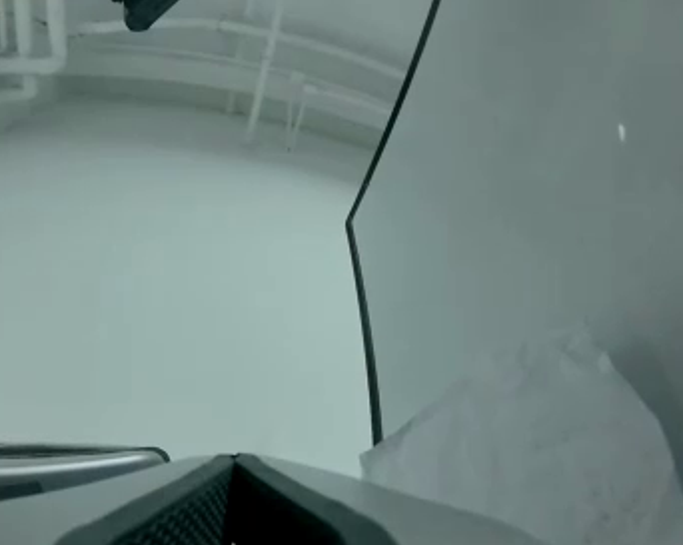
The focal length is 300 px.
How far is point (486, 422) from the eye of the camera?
18.3 centimetres

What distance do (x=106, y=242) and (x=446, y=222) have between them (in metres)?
1.024

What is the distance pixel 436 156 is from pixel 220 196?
1.105m

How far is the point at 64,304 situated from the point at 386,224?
864 mm

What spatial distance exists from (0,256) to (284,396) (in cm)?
105.6

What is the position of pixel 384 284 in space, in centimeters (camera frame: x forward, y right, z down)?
(41.2, 5.6, 1.5)

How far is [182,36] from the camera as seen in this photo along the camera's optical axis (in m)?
1.551

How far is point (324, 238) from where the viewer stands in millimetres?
1330

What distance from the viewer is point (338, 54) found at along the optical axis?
5.768 ft

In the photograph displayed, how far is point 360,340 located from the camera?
40.43 inches

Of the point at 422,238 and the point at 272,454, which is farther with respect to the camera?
the point at 272,454

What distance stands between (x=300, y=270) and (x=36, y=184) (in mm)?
1209

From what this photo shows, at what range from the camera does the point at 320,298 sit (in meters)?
1.075

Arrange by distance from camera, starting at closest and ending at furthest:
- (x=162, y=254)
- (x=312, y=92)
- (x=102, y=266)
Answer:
(x=102, y=266) < (x=162, y=254) < (x=312, y=92)

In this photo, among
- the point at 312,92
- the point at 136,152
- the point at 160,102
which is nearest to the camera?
the point at 136,152

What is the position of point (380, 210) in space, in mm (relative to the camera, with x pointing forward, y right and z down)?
(473, 59, -92)

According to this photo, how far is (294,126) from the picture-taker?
72.37 inches

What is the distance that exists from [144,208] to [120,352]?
64.2 centimetres

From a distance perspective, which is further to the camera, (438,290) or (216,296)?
(216,296)

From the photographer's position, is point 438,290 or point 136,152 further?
point 136,152

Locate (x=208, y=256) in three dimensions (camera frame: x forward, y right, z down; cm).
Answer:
(98.1, -45.1, -6.4)

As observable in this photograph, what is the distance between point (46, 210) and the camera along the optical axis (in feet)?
2.589

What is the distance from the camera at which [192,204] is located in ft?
3.722
